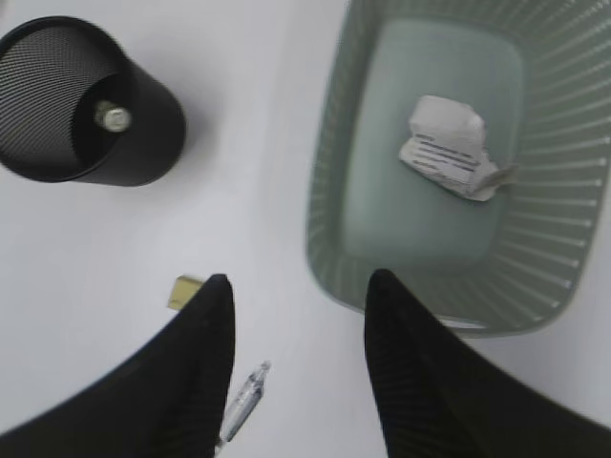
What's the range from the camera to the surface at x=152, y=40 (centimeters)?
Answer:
32.7 centimeters
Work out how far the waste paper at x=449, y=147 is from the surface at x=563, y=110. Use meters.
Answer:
0.069 meters
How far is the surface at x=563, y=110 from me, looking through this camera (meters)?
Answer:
0.286 meters
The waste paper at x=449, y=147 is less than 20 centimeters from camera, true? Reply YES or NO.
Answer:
NO
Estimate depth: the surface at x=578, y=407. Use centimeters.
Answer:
33.4 centimeters
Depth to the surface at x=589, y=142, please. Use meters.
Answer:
0.260 meters
